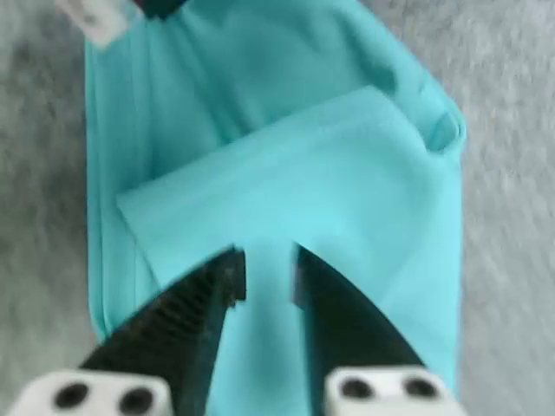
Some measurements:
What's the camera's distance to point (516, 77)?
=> Roughly 7.6 in from the viewpoint.
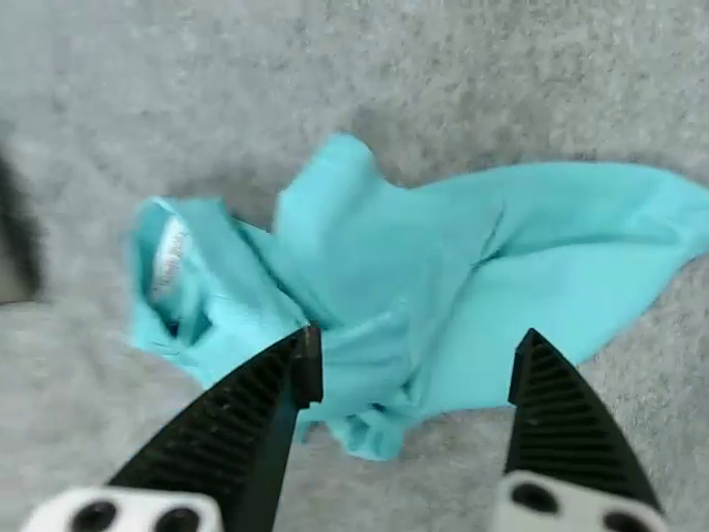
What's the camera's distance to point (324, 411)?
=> Roughly 9.2 in from the viewpoint.
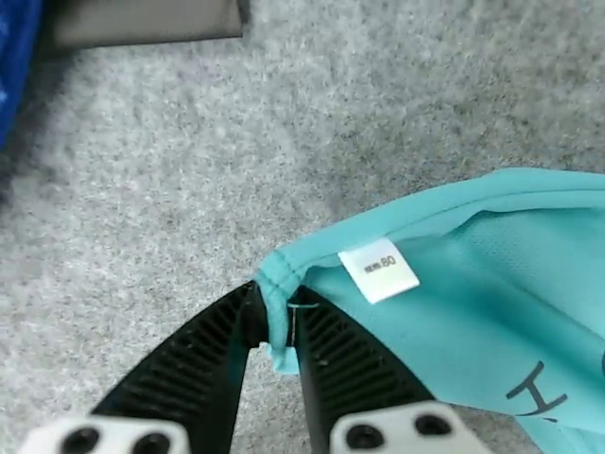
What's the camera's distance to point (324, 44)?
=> Roughly 5.8 in from the viewpoint.
